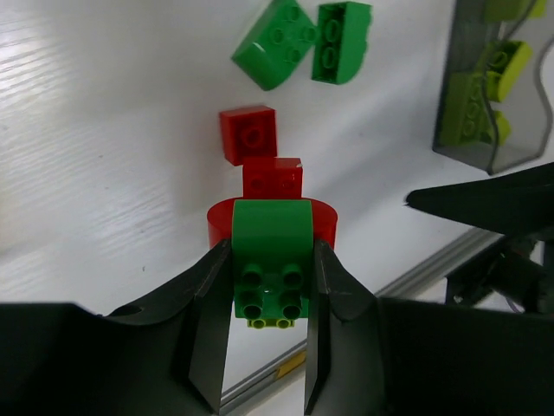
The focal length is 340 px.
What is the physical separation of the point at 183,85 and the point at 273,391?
0.205 meters

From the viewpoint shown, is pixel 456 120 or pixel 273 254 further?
pixel 456 120

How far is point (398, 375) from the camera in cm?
3.0

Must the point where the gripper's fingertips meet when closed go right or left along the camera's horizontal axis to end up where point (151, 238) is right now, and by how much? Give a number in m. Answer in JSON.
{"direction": "left", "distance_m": 0.081}

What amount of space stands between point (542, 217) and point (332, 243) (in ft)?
0.331

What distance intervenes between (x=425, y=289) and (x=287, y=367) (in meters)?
0.455

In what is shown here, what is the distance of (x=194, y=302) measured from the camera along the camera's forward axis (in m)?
0.081

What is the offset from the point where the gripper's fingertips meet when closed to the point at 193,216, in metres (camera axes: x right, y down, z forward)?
(-0.054, -0.013, 0.094)

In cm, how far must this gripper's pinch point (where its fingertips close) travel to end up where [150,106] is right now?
11.6

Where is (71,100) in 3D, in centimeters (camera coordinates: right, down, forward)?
(-11.0, -5.9, 18.1)

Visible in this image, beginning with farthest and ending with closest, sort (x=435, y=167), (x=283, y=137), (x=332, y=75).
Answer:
1. (x=435, y=167)
2. (x=283, y=137)
3. (x=332, y=75)

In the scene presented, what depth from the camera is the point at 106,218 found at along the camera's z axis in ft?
0.704

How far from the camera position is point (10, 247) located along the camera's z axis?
0.195m

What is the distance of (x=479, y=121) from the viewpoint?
310mm

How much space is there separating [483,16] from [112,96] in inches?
12.14

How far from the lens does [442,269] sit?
433 mm

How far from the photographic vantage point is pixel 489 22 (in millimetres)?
294

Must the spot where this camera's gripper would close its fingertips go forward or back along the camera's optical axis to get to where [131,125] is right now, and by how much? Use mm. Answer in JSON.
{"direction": "forward", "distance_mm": 50}

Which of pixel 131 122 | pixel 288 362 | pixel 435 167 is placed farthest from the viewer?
pixel 435 167

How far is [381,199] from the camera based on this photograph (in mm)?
331

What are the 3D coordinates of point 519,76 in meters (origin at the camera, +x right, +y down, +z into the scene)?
(0.216, -0.120, 0.299)

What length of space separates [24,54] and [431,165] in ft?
1.106

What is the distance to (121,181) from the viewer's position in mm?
210

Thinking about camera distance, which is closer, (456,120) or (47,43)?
(47,43)

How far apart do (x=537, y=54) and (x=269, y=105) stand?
0.248m

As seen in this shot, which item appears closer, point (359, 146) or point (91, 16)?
point (91, 16)

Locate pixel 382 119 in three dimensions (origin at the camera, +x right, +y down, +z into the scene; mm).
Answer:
(90, -79, 290)
